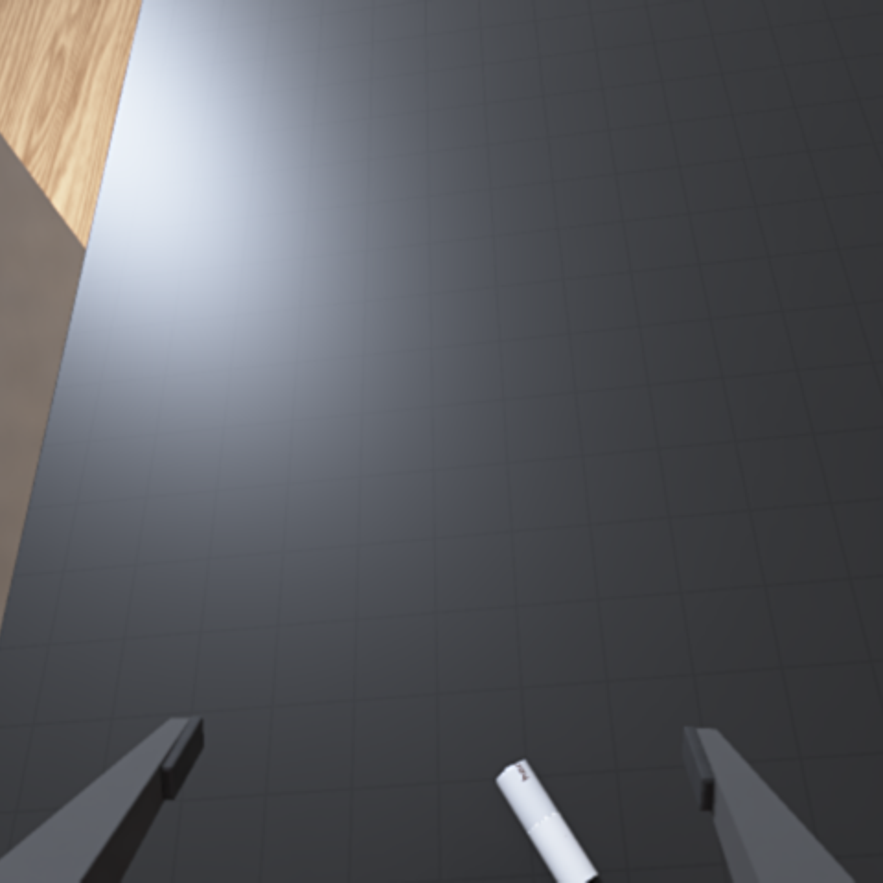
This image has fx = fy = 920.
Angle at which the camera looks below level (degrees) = 59 degrees
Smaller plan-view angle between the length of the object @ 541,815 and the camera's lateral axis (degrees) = 59 degrees
